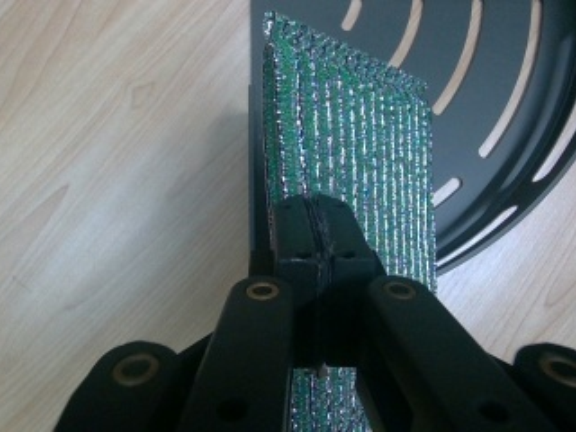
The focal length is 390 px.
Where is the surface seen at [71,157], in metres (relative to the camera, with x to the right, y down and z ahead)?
(-0.136, -0.037, 0.236)

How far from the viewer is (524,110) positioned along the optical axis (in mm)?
258

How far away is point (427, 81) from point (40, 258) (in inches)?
10.52

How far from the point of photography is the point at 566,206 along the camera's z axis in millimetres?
256

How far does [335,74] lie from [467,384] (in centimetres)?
11.3

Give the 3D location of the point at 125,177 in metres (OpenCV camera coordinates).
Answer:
(-0.101, -0.024, 0.237)

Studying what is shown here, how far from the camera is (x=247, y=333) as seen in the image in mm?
62

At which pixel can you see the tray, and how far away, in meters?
(555, 99), 0.260 meters

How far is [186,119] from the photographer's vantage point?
0.244 meters

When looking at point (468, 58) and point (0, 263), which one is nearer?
point (0, 263)

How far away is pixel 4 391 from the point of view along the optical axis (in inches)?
8.67

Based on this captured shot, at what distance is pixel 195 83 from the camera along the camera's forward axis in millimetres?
246

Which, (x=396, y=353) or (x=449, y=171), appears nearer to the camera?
(x=396, y=353)

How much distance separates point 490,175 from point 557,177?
4.1 cm

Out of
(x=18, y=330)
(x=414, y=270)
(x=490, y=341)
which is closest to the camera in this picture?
(x=414, y=270)

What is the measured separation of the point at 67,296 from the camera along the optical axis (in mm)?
228

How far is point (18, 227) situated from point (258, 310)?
227 millimetres

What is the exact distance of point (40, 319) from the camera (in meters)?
0.225
